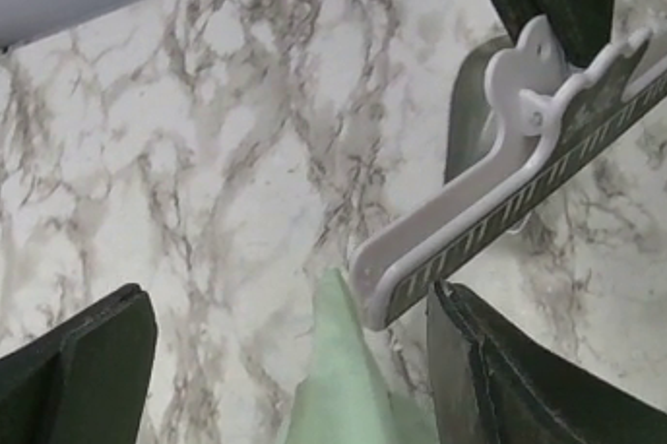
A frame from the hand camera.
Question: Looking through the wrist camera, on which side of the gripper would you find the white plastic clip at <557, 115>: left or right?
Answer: right

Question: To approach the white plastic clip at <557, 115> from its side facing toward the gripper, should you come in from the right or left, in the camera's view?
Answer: left

